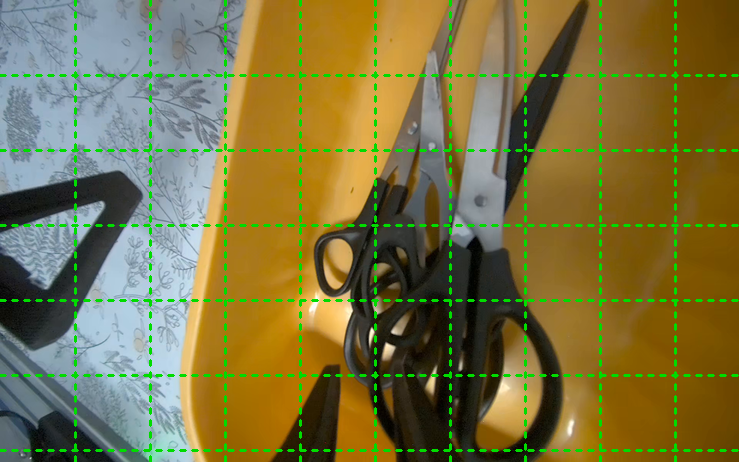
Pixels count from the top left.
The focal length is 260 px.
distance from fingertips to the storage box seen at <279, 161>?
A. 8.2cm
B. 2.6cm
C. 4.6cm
A. 8.2cm

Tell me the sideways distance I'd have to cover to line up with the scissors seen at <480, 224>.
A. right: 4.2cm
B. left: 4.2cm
A. right: 4.2cm

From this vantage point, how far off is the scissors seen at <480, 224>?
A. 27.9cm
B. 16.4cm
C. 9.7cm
C. 9.7cm

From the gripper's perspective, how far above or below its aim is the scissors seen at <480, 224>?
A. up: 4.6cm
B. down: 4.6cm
A. up: 4.6cm

